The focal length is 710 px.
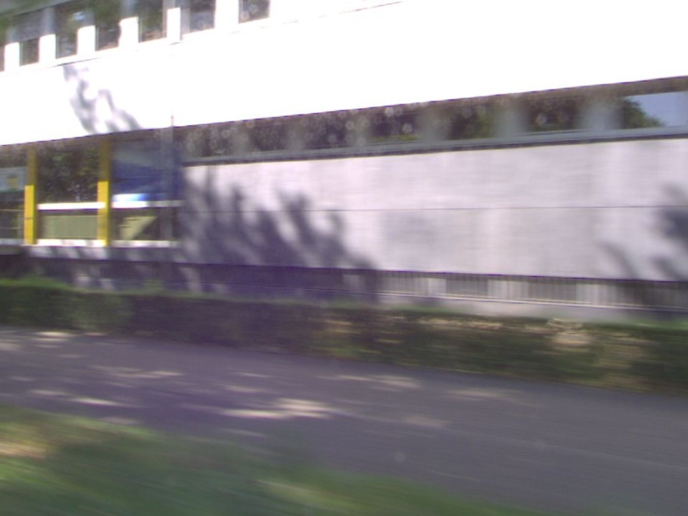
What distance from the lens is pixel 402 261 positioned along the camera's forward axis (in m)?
13.9

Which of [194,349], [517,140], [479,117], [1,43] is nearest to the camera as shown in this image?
[1,43]

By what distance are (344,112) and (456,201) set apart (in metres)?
2.87

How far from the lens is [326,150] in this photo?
14.7m

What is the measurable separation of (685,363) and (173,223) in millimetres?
13879

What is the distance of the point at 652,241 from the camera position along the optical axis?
11.9 metres

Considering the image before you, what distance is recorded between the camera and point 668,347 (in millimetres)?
7226

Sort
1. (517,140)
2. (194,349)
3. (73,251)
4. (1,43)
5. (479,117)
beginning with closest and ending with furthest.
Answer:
(1,43) < (194,349) < (517,140) < (479,117) < (73,251)

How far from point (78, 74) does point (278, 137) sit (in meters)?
5.81

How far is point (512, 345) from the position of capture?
7.89 m

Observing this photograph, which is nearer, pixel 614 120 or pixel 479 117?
pixel 614 120

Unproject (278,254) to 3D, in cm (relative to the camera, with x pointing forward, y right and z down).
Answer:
(1527, -144, -6)

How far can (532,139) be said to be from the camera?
41.9 feet

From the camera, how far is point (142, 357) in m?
8.77

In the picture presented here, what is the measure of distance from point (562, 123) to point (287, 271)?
6.57m

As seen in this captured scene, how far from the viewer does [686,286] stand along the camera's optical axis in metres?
11.8

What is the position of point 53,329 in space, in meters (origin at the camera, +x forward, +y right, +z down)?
(11.01, -4.67, 1.12)

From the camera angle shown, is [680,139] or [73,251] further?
[73,251]

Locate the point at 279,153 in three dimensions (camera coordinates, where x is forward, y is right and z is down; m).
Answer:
(15.25, -1.44, -2.20)

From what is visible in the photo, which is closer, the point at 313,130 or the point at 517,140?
the point at 517,140

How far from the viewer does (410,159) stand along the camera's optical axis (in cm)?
1378

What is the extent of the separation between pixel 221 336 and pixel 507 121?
6587mm

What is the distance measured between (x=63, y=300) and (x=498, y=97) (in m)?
8.19
